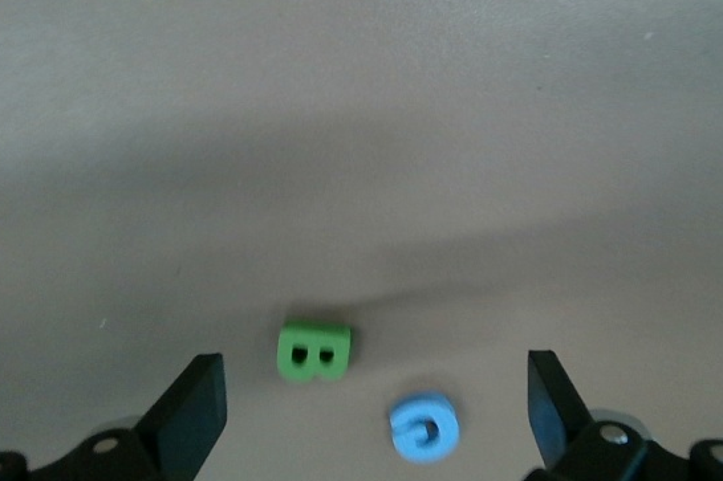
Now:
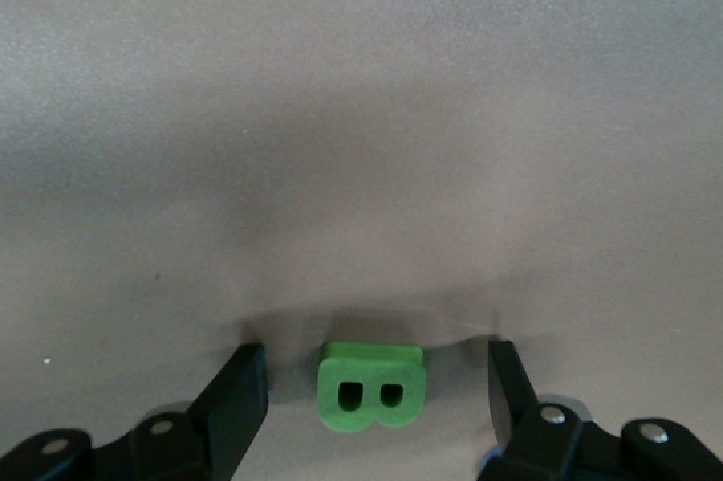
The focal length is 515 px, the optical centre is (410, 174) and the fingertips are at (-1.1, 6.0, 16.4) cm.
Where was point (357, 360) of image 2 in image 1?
[304, 331]
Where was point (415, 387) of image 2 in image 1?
[342, 352]
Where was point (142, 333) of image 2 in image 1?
[167, 307]
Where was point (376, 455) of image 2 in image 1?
[316, 399]
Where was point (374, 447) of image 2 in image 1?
[316, 394]
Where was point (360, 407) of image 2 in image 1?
[305, 364]
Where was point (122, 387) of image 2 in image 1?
[151, 346]
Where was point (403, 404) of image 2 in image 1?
[334, 364]
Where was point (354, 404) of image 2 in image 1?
[302, 362]
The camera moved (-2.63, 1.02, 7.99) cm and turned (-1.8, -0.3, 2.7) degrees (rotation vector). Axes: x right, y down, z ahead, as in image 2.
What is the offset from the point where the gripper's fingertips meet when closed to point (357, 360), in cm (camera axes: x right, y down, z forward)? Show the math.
Same point in image 1: (304, 331)
Lens distortion: small
Without the rotation = (304, 331) rotated by (1.8, 0.3, -2.7) degrees = (315, 318)
Shift in x = 315 - 357 = -42 px
Pixels from centre = 315 - 410 = -95 px
Depth = (focal length × move right - pixels from centre × move ahead) / shift = (515 × (-2.63) - (-95) × 7.99) / (-42) = (-1354.45 - (-759.05)) / (-42) = -595.4 / (-42) = 14.2 cm
Right of the camera = (x - centre x) × depth / focal length = (357 - 410) × 14.2 / 515 = -1.5 cm
Down from the camera = (y - centre y) × depth / focal length = (360 - 174) × 14.2 / 515 = 5.1 cm
Offset = (right, down, depth) - fingertips = (-1.5, 5.1, 14.2) - (-1.1, 6.0, 16.4) = (-0.4, -0.9, -2.2) cm
Is that point where the fingertips would close? maybe
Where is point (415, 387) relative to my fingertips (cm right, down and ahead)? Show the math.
Same point in image 1: (342, 352)
Lens distortion: small
Without the rotation = (342, 352) rotated by (1.8, 0.3, -2.7) degrees = (353, 337)
Shift in x = 353 - 415 = -62 px
Pixels from centre = 353 - 410 = -57 px
Depth = (focal length × move right - pixels from centre × move ahead) / shift = (515 × (-2.63) - (-57) × 7.99) / (-62) = (-1354.45 - (-455.43)) / (-62) = -899.02 / (-62) = 14.5 cm
Right of the camera = (x - centre x) × depth / focal length = (415 - 410) × 14.5 / 515 = 0.1 cm
Down from the camera = (y - centre y) × depth / focal length = (387 - 174) × 14.5 / 515 = 6.0 cm
Offset = (right, down, depth) - fingertips = (0.1, 6.0, 14.5) - (-1.1, 6.0, 16.4) = (1.2, 0.0, -1.9) cm
Is that point where the fingertips would close? yes
